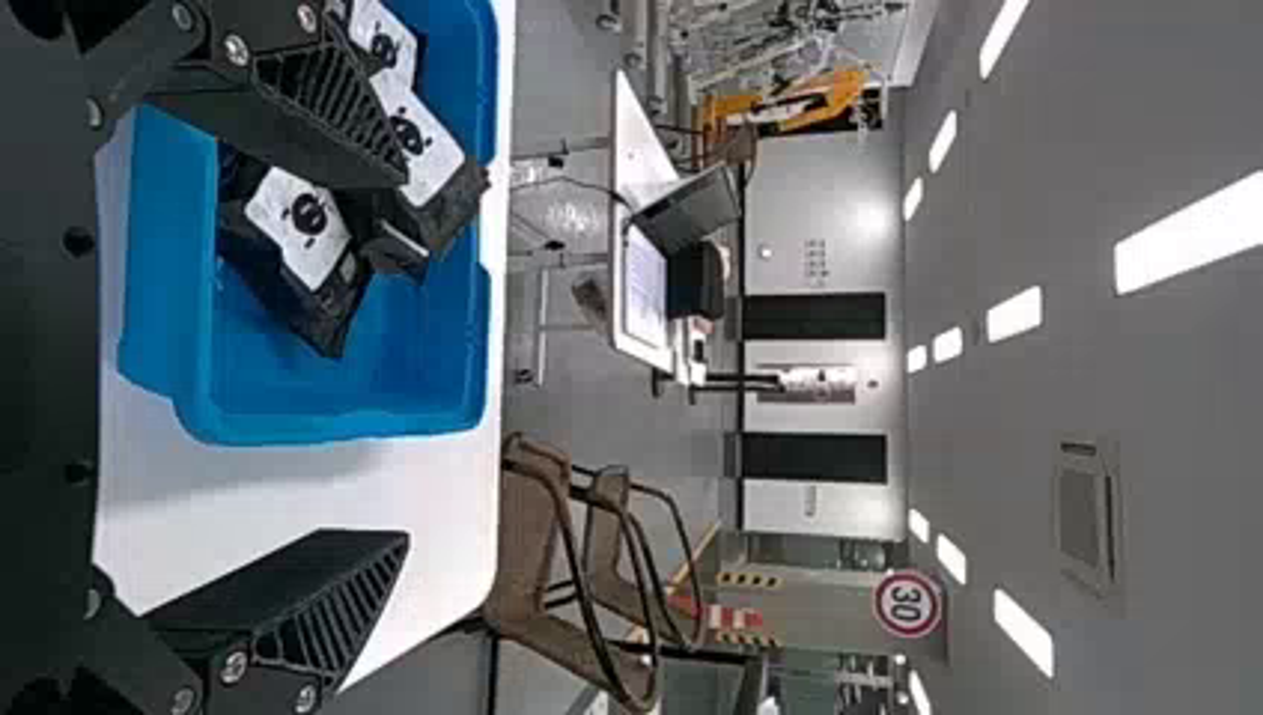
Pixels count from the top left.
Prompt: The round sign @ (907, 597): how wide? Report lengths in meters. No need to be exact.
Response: Approx. 0.44 m

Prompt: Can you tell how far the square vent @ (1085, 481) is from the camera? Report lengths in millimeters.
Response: Approx. 3749 mm

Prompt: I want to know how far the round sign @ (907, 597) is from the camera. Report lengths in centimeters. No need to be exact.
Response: Approx. 454 cm

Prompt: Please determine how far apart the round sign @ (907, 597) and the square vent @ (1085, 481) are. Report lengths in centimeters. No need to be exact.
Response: Approx. 145 cm

